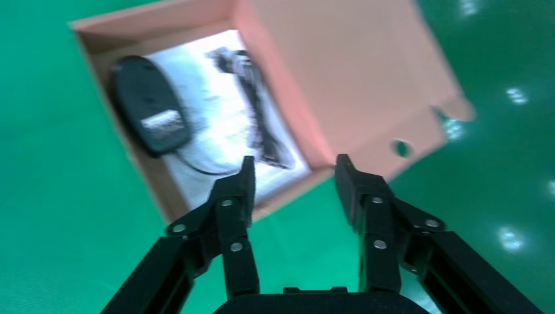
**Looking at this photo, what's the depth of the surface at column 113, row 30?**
Depth: 29.8 cm.

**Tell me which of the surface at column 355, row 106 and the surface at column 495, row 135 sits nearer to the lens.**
Should be the surface at column 355, row 106.

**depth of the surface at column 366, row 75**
37.0 cm.

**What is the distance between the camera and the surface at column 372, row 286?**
That's 8.1 cm.

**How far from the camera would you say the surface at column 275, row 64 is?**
It's about 34.5 cm away.

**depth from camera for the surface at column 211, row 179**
Its depth is about 33.2 cm.

